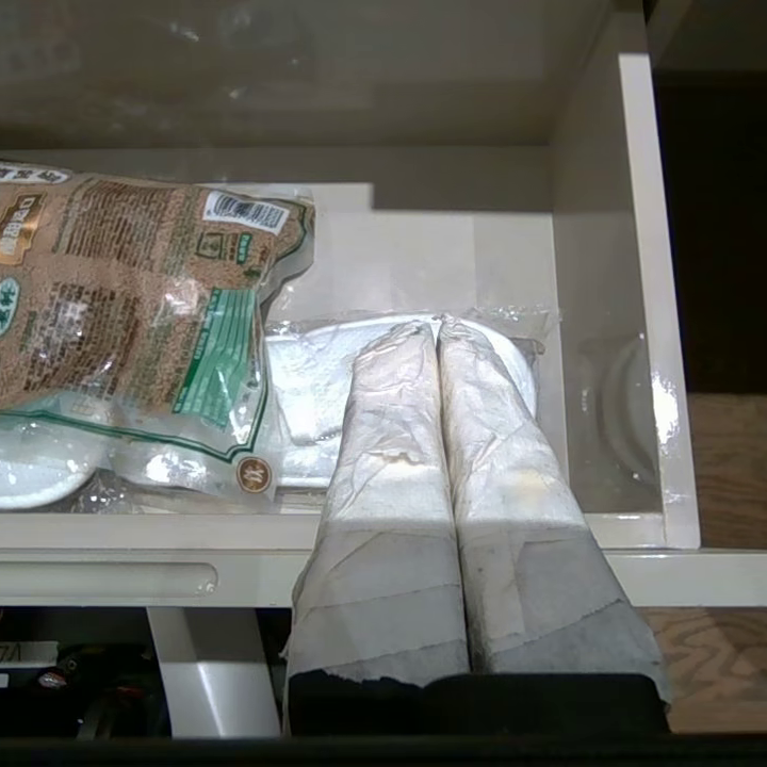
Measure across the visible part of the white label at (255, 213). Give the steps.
True size ≈ 5.3 cm
Opposite edges: (205, 204), (286, 220)
Size in pixels = √((286 - 205)² + (220 - 204)²) = 83 px
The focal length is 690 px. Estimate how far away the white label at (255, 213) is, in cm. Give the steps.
Distance = focal length × true size / size in pixels = 690 × 5.3 / 83 = 44.1 cm
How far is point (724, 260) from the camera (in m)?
0.91
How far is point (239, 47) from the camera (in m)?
0.39
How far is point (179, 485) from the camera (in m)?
0.39
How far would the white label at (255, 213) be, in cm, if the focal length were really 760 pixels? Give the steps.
Distance = focal length × true size / size in pixels = 760 × 5.3 / 83 = 48.5 cm
